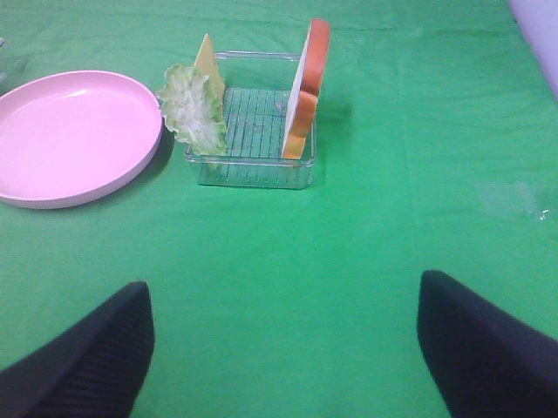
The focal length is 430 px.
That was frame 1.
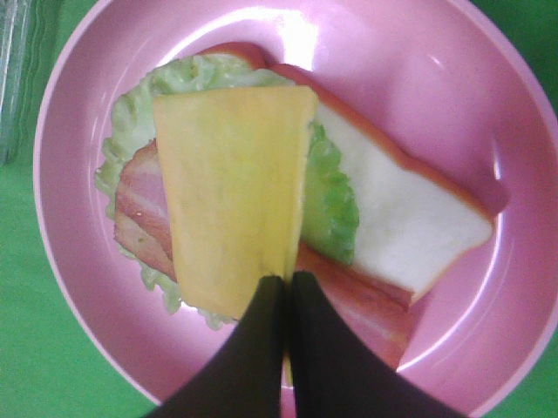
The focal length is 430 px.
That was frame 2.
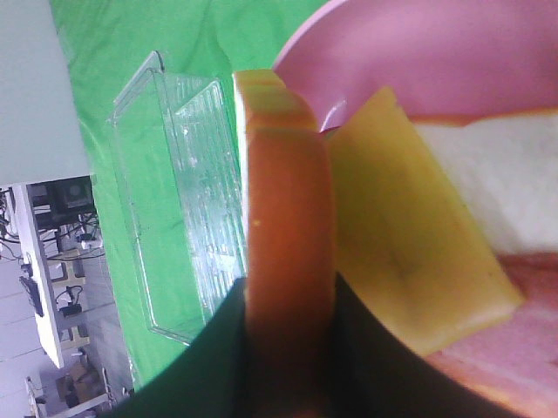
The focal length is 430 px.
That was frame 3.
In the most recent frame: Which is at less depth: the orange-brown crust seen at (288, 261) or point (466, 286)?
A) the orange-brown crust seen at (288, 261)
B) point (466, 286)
A
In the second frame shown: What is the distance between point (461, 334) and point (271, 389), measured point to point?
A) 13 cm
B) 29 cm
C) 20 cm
A
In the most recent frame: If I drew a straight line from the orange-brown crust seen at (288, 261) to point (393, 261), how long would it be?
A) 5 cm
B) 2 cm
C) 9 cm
C
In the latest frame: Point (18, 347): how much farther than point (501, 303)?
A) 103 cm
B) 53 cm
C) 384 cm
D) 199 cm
C
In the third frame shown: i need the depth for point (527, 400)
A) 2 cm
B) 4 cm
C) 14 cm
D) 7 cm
C
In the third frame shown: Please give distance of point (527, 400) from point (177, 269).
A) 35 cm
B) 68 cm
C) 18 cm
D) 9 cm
A
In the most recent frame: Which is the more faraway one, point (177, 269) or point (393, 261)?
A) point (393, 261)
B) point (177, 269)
B
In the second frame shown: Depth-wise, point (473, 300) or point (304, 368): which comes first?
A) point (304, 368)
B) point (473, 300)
A
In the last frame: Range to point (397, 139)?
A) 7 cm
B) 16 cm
B
